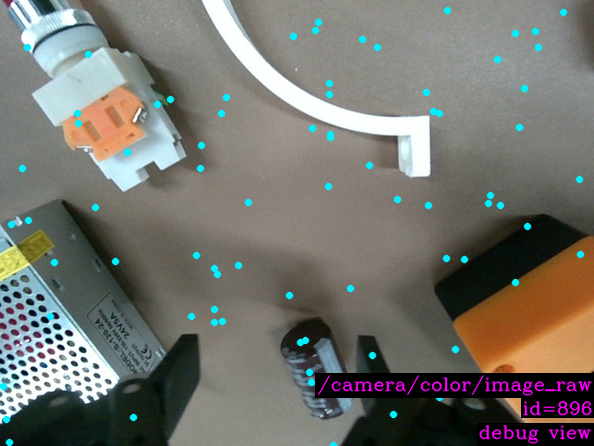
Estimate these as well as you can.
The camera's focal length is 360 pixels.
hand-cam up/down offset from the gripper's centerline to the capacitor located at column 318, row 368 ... down by 0.010m
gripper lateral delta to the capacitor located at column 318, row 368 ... right by 0.020m
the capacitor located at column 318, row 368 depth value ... 0.179m
